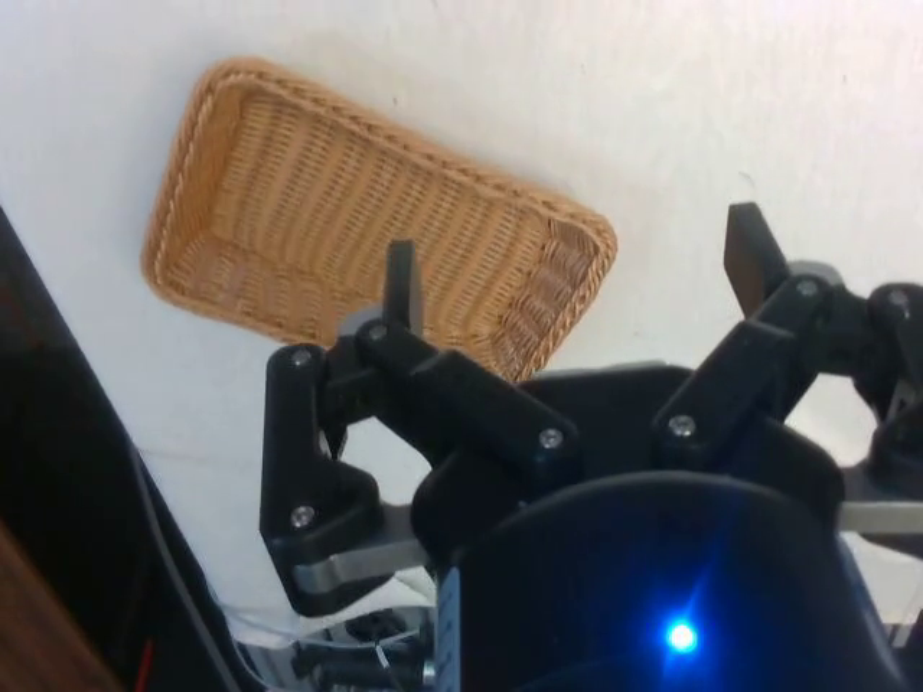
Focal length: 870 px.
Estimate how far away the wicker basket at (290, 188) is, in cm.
60.0
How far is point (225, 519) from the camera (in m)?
0.89
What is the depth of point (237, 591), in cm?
97.6
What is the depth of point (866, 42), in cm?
57.5
